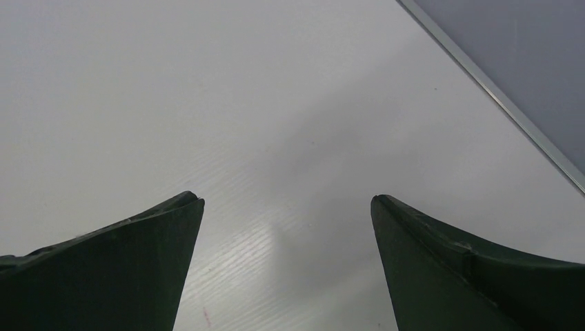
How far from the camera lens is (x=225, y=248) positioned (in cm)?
25.0

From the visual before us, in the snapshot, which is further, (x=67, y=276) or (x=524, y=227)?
(x=524, y=227)

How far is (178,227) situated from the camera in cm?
12.1

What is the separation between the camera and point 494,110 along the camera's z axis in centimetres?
25.5

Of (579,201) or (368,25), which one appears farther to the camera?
(368,25)

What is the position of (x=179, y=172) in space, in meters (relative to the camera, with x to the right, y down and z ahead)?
(-0.102, 0.007, 0.274)

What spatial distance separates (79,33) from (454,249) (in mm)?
421

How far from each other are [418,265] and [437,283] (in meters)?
0.01

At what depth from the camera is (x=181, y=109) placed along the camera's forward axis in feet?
0.96

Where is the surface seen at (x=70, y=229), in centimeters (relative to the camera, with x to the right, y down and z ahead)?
(-20.2, 6.1, 27.1)

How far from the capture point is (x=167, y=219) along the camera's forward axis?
110 millimetres

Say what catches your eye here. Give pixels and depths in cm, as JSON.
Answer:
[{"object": "metal edge strip", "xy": [497, 96], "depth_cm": 26.3}]

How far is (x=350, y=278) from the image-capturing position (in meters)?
0.23

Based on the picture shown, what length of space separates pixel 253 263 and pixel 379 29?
248 mm

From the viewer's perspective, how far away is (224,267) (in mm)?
245

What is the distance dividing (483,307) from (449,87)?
24.6cm

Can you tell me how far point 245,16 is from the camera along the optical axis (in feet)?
1.03

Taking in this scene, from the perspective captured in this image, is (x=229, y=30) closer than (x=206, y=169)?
No
